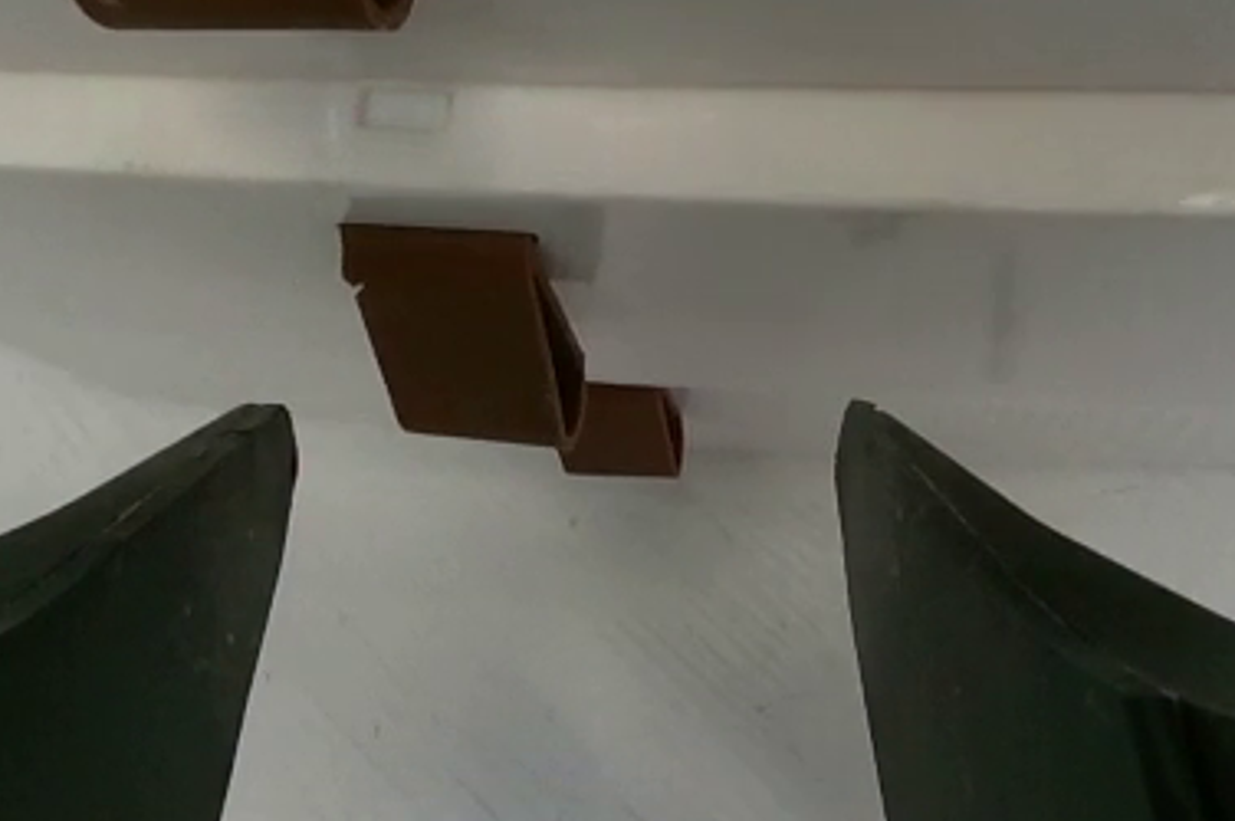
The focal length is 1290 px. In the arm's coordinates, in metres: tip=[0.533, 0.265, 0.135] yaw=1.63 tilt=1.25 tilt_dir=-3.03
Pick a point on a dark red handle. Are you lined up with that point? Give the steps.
Dark red handle: at (468, 330)
Spot straight below the gripper: (560, 441)
Offset right in the picture: about -0.006 m
Offset up in the picture: about 0.006 m
Picture right, in the arm's axes = (cos(yaw), sin(yaw)) = (cos(1.63), sin(1.63)) = (-0.059, 0.998)
Picture up, in the arm's axes = (-sin(yaw), cos(yaw)) = (-0.998, -0.059)
Move = offset right * picture right + offset up * picture up = -0.006 * (-0.059, 0.998) + 0.006 * (-0.998, -0.059) = (-0.006, -0.006) m
New position = tip + move = (0.533, 0.265) + (-0.006, -0.006) = (0.527, 0.259) m
Distance to move = sqrt((-0.006)^2 + (-0.006)^2) = 0.008 m
Lined up (within 0.02 m)? 0.008 < 0.02, so yes
